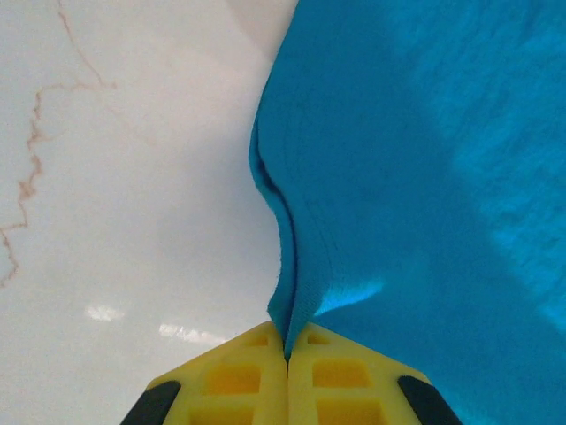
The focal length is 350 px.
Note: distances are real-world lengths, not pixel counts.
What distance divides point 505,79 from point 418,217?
0.09 metres

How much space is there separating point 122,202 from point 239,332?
0.277ft

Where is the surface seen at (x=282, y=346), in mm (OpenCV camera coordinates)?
(0, 30, 77)

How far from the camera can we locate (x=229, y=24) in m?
0.15

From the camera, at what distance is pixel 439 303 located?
7.56 inches

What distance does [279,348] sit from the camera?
0.249 ft

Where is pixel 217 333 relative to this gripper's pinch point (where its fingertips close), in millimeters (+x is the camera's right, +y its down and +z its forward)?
(-34, 26, 80)

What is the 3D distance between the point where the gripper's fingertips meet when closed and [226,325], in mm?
88

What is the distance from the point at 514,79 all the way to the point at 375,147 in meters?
0.09

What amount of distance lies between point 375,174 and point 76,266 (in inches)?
5.76

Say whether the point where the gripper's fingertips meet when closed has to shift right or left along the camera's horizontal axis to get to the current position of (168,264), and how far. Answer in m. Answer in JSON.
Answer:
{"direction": "left", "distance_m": 0.056}

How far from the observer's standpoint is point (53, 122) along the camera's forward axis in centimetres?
14.5

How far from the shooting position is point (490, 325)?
0.658 ft

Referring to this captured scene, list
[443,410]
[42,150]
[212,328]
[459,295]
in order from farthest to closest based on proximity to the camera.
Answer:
[459,295]
[212,328]
[42,150]
[443,410]

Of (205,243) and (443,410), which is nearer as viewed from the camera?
(443,410)

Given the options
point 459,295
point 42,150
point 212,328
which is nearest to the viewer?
point 42,150

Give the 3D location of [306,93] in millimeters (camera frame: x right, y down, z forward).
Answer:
(11, -55, 162)

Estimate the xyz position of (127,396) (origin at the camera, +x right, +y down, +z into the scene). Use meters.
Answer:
(-0.076, 0.090, 0.169)

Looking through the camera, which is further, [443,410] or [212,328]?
[212,328]

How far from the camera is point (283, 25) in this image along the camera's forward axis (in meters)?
0.16

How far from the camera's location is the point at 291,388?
6.1cm

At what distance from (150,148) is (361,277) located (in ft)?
0.39

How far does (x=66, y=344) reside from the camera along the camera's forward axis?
0.523ft

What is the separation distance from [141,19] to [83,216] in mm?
89

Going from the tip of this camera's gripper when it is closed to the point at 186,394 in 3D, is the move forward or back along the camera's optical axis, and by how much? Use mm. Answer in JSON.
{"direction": "back", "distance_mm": 34}

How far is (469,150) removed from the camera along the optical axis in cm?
18.3
